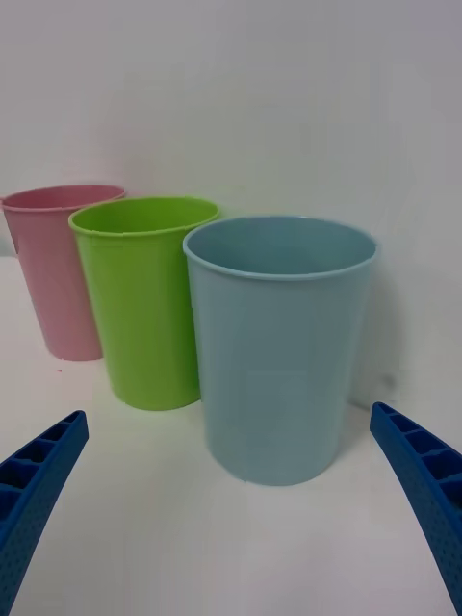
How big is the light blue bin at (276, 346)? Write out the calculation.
True span ~ 26.8 cm
Edges: (279, 217), (279, 486)
Apparent span = 486 - 217 = 269 px
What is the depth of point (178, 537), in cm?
32.0
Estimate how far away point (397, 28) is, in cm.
29.9
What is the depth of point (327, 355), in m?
0.299
